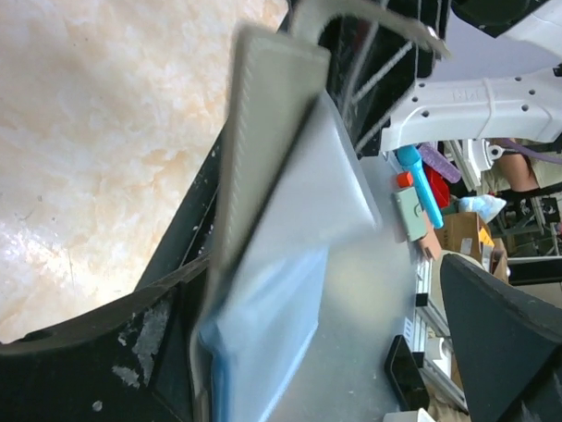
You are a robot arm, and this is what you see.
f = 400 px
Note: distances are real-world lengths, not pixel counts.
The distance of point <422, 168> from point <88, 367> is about 879 millimetres.
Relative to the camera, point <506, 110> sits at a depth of 378 millimetres.
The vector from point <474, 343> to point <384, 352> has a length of 583 millimetres.
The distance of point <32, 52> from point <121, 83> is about 68 millimetres.
